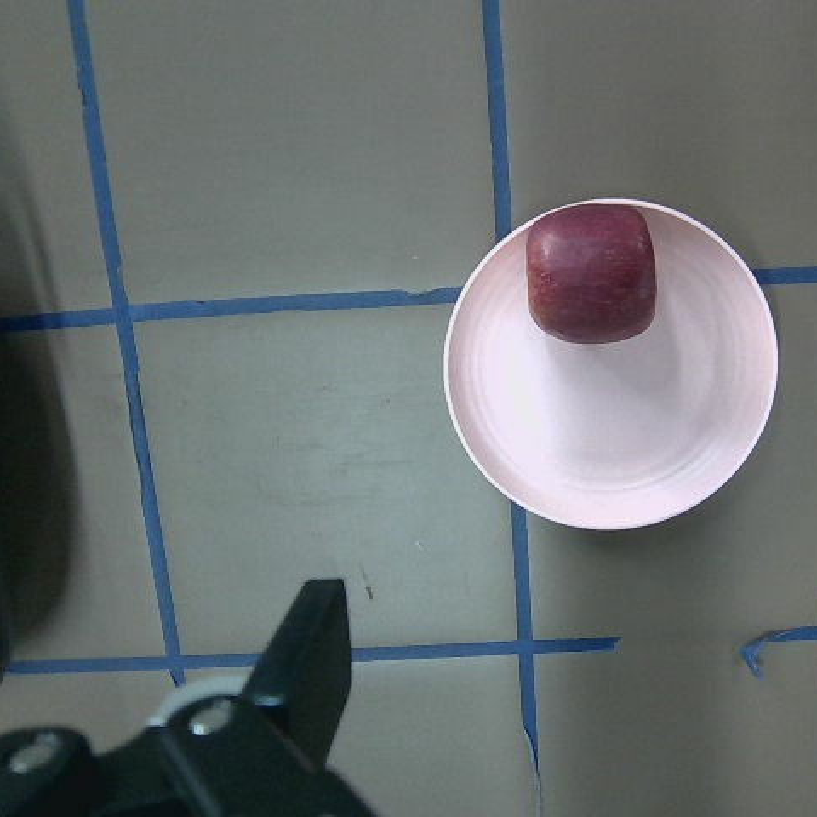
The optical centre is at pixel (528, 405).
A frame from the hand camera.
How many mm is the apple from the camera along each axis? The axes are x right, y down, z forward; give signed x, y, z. (32, -67, 403)
